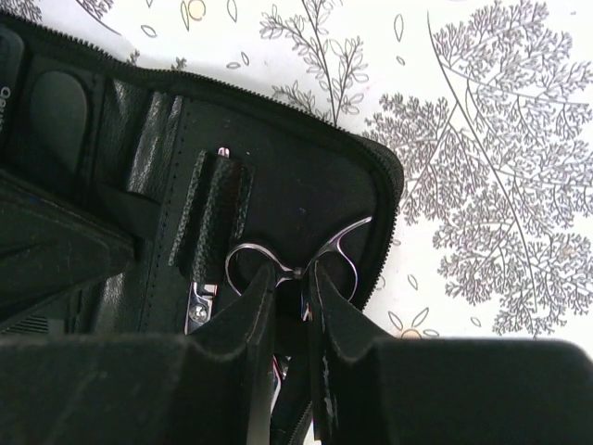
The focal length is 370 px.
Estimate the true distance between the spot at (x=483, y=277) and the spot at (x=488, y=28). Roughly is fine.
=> 10 cm
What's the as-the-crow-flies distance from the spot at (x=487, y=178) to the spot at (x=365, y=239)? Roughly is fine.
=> 5 cm
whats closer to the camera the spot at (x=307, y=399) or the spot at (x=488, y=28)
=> The spot at (x=488, y=28)
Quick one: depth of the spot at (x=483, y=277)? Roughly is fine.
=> 15 cm
